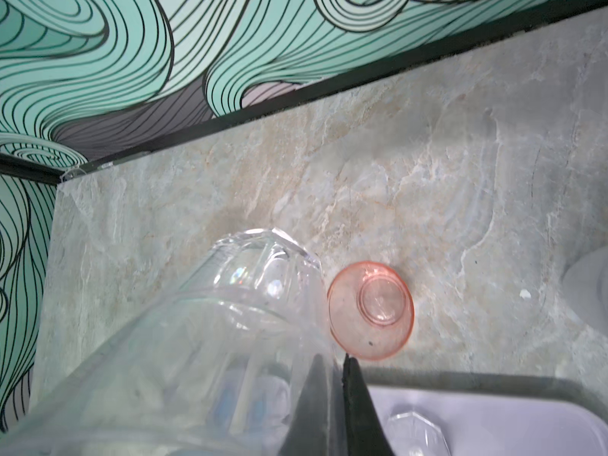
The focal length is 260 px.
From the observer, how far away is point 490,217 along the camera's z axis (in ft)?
0.786

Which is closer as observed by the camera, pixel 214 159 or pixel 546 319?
pixel 546 319

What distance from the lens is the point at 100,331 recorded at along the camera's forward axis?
476 millimetres

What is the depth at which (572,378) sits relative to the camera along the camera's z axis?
0.644 feet

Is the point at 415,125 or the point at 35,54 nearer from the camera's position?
the point at 415,125

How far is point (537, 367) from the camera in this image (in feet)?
0.682

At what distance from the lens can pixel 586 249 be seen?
20.3cm

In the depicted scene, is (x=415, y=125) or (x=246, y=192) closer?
(x=415, y=125)

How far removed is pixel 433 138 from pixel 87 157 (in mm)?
672

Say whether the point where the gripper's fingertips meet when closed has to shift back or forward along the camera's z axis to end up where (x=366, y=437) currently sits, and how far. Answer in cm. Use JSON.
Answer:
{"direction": "back", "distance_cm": 3.5}

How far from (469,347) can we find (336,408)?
9.00 inches

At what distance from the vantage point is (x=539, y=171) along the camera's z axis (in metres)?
0.226

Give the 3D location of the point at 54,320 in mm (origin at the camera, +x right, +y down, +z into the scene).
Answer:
(-461, 161, 538)

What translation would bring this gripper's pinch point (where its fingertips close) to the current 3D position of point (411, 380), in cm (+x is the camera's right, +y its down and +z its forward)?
(10.0, 9.6, 15.8)

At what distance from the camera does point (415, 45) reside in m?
0.315

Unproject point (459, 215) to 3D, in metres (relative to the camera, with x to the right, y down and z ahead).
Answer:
(0.164, -0.013, 0.252)

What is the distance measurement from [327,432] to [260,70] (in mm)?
400

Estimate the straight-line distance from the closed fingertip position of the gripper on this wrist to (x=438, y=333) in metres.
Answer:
0.205

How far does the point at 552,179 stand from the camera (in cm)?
22.0

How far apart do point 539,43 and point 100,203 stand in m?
0.705

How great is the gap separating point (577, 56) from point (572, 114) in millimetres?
58

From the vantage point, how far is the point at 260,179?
0.373 metres

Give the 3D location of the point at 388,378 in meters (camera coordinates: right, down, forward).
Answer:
(0.089, 0.147, 0.263)

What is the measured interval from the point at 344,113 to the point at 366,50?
8.5cm

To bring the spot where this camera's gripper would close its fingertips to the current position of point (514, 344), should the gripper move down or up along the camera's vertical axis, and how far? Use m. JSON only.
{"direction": "down", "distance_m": 0.051}

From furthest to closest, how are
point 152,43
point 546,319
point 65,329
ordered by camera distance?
point 65,329 → point 152,43 → point 546,319

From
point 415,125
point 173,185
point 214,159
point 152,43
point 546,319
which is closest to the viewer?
point 546,319
